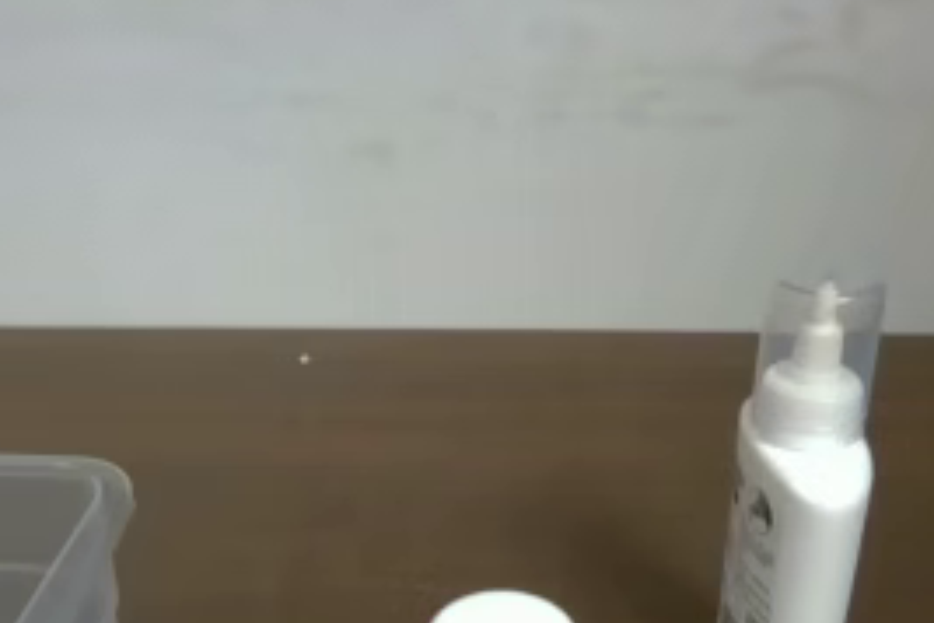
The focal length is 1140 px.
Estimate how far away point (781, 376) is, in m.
0.30
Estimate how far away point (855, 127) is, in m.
0.56
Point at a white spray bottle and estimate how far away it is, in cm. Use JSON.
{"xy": [802, 446], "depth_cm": 29.8}
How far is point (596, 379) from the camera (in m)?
0.57
